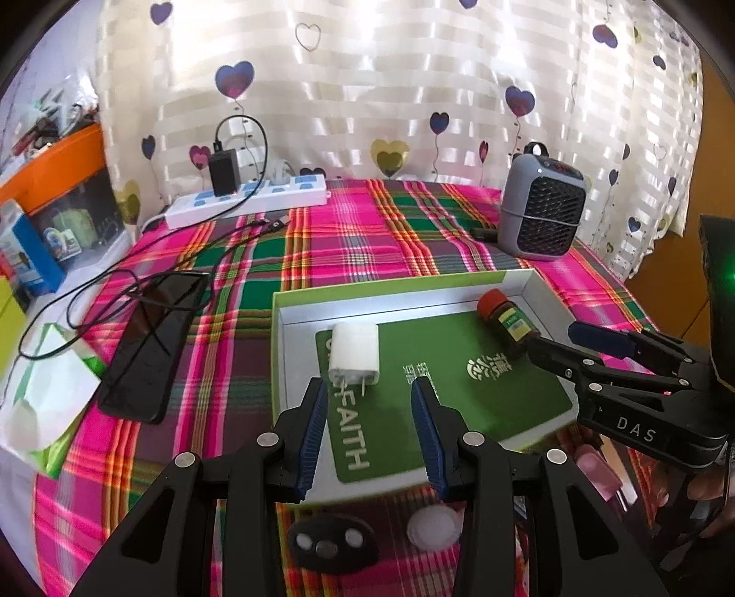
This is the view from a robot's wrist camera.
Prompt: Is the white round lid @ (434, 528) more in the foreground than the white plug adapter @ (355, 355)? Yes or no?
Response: yes

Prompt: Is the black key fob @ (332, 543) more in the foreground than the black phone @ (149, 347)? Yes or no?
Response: yes

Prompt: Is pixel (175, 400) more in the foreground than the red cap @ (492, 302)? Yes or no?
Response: yes

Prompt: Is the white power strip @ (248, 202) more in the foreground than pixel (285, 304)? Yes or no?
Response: no

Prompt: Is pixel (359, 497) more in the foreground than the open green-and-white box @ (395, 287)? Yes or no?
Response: yes

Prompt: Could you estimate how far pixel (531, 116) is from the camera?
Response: 384 millimeters

